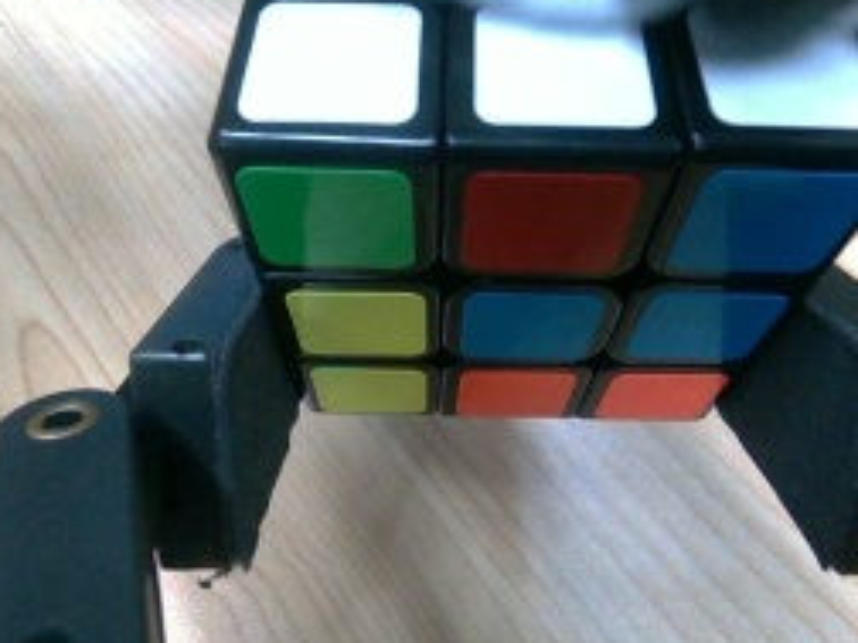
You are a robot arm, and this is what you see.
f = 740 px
Query: How broad is the colour cube?
Result: 5.3 cm
